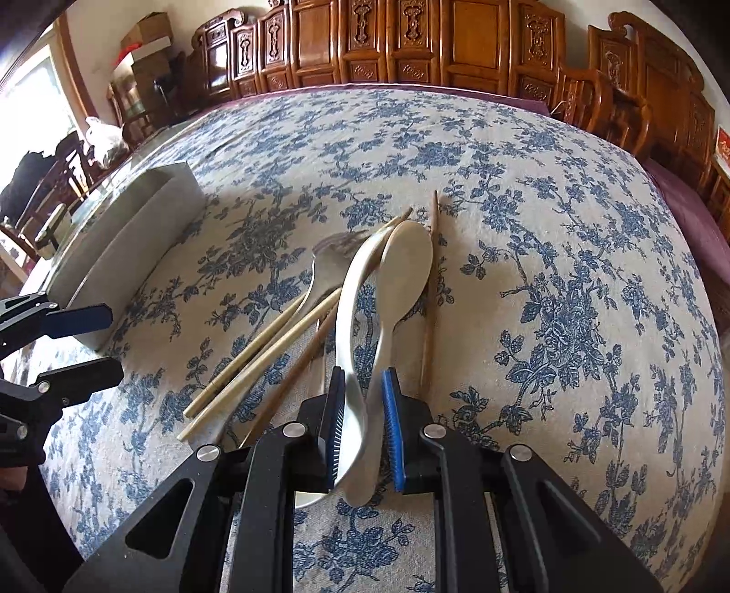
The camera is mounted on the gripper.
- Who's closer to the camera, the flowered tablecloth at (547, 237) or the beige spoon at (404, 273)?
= beige spoon
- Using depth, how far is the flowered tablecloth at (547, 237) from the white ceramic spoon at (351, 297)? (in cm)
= 16.1
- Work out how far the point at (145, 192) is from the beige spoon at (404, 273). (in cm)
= 34.4
